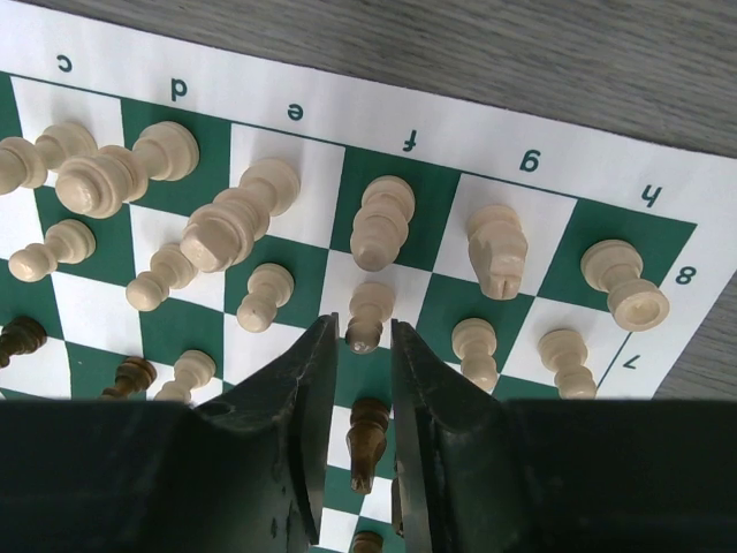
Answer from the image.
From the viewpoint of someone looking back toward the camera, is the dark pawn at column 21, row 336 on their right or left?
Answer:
right
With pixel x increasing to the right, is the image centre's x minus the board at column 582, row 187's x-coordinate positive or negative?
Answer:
negative
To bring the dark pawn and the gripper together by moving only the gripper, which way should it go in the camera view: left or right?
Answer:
left
